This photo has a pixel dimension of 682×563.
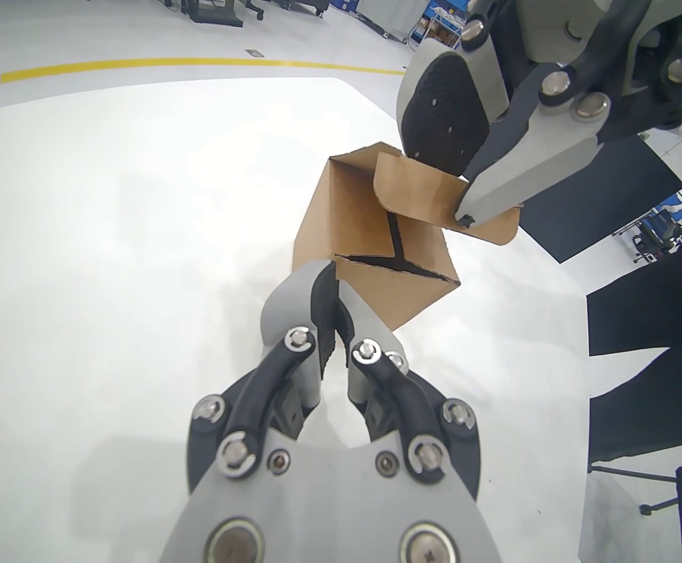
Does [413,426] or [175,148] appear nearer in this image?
[413,426]

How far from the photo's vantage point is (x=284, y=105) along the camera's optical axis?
0.34 metres

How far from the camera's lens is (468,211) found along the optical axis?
0.315 feet

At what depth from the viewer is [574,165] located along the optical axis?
79 millimetres

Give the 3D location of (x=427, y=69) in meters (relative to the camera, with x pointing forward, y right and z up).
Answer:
(0.092, 0.036, 0.082)

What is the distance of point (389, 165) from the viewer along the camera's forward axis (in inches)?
3.77

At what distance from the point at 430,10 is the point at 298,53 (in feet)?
16.64

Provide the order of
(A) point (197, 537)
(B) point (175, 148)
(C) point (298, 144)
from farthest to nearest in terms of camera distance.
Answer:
(C) point (298, 144), (B) point (175, 148), (A) point (197, 537)

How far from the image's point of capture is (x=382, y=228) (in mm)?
145

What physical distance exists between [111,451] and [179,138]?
0.845 feet

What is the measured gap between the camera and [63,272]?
143 millimetres

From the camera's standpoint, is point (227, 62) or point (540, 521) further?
point (227, 62)

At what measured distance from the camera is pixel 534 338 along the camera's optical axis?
0.927 feet

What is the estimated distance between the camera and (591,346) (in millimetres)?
644

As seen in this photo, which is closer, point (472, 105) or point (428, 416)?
point (428, 416)

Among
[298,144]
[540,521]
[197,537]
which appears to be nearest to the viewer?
[197,537]

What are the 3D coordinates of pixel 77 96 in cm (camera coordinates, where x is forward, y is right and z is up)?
(21.7, -24.4, 18.0)

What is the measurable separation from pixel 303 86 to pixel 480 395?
488 millimetres

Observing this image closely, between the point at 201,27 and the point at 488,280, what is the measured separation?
2.96m

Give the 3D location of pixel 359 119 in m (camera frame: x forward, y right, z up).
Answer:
(0.411, 0.045, 0.271)

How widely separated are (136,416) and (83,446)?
0.02 metres

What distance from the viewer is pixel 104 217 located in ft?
0.56

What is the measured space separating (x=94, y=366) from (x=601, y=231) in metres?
1.21
